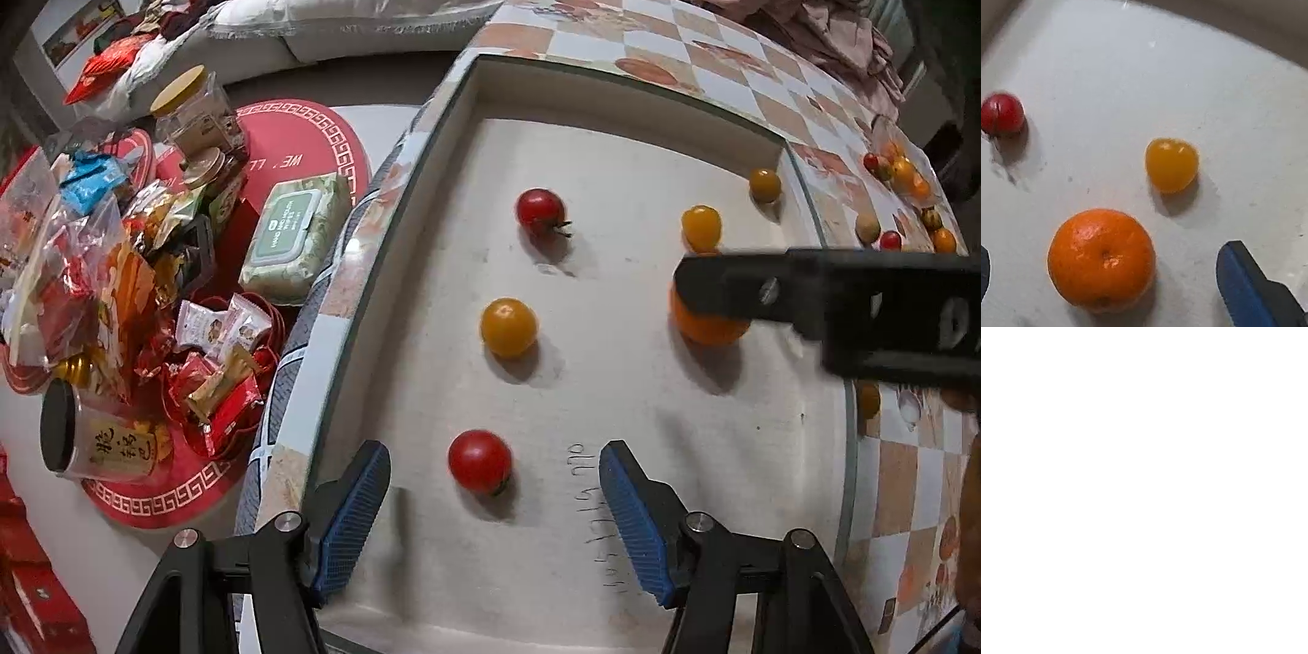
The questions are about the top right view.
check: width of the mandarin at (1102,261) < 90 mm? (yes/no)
yes

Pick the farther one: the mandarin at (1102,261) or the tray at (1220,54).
the tray

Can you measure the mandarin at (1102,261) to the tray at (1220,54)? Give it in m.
0.108 m

